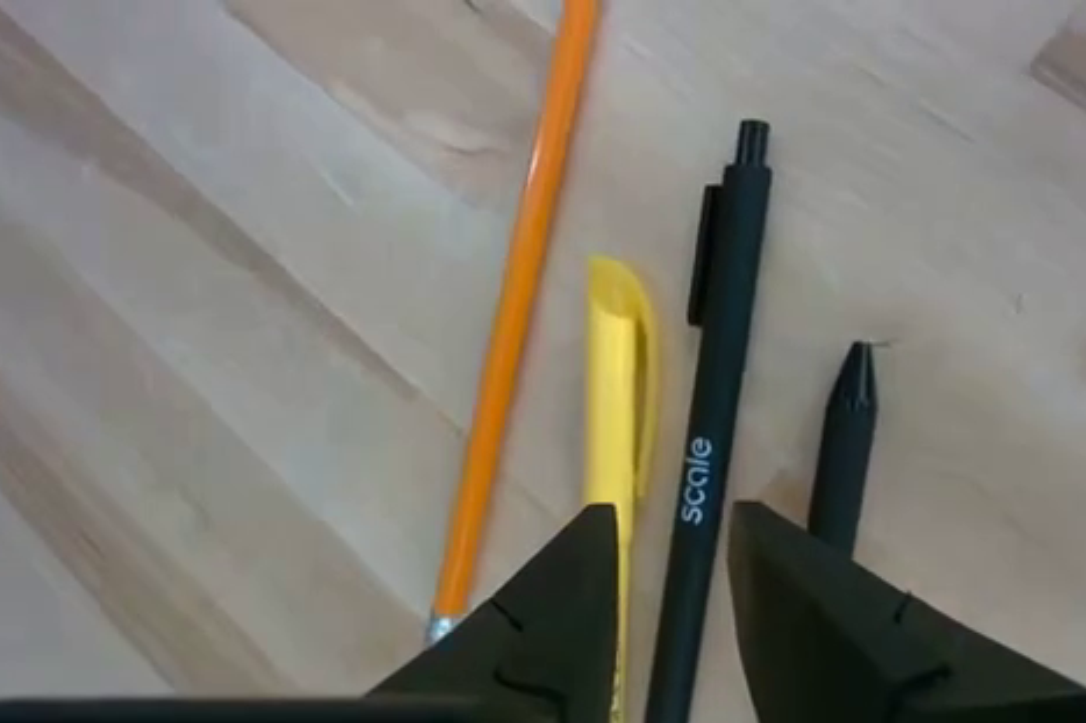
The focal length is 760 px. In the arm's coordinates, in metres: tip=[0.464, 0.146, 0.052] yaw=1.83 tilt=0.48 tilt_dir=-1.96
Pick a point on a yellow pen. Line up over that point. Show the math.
Yellow pen: pixel (617, 324)
Going straight down, the gripper lands at: (766, 484)
Offset right in the picture ~ -0.031 m
Offset up in the picture ~ 0.033 m
Picture right, in the arm's axes = (cos(yaw), sin(yaw)) = (cos(1.83), sin(1.83)) = (-0.256, 0.967)
Picture up, in the arm's axes = (-sin(yaw), cos(yaw)) = (-0.967, -0.256)
Move = offset right * picture right + offset up * picture up = -0.031 * (-0.256, 0.967) + 0.033 * (-0.967, -0.256) = (-0.024, -0.038) m
Target = tip + move = (0.464, 0.146) + (-0.024, -0.038) = (0.440, 0.108) m
Length of the move = sqrt((-0.024)**2 + (-0.038)**2) = 0.045 m
Lined up to begin with (within 0.02 m)? 0.045 >= 0.02, so no
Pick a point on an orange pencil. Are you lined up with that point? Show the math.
Orange pencil: pixel (519, 310)
Going straight down, the gripper lands at: (766, 484)
Offset right in the picture ~ -0.056 m
Offset up in the picture ~ 0.037 m
Picture right, in the arm's axes = (cos(yaw), sin(yaw)) = (cos(1.83), sin(1.83)) = (-0.256, 0.967)
Picture up, in the arm's axes = (-sin(yaw), cos(yaw)) = (-0.967, -0.256)
Move = offset right * picture right + offset up * picture up = -0.056 * (-0.256, 0.967) + 0.037 * (-0.967, -0.256) = (-0.021, -0.064) m
Target = tip + move = (0.464, 0.146) + (-0.021, -0.064) = (0.443, 0.082) m
Length of the move = sqrt((-0.021)**2 + (-0.064)**2) = 0.067 m
Lined up (within 0.02 m)? 0.067 >= 0.02, so no
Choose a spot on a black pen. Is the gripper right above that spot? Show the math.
Black pen: pixel (731, 219)
Going straight down, the gripper lands at: (766, 484)
Offset right in the picture ~ -0.007 m
Offset up in the picture ~ 0.055 m
Picture right, in the arm's axes = (cos(yaw), sin(yaw)) = (cos(1.83), sin(1.83)) = (-0.256, 0.967)
Picture up, in the arm's axes = (-sin(yaw), cos(yaw)) = (-0.967, -0.256)
Move = offset right * picture right + offset up * picture up = -0.007 * (-0.256, 0.967) + 0.055 * (-0.967, -0.256) = (-0.051, -0.021) m
Target = tip + move = (0.464, 0.146) + (-0.051, -0.021) = (0.413, 0.125) m
Length of the move = sqrt((-0.051)**2 + (-0.021)**2) = 0.055 m
Lined up (within 0.02 m)? 0.055 >= 0.02, so no
